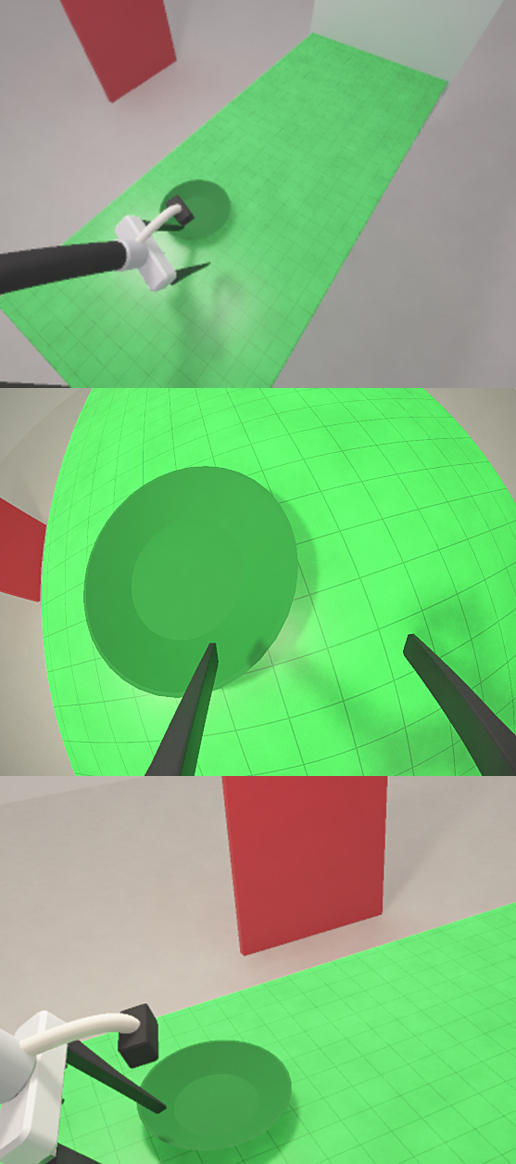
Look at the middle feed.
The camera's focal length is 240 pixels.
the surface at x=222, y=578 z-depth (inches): 6.1
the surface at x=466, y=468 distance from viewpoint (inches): 6.1
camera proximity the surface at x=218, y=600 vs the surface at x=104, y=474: surface at x=218, y=600
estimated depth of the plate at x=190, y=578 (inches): 6.3
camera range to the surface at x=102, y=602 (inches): 6.0
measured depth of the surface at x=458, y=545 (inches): 5.5
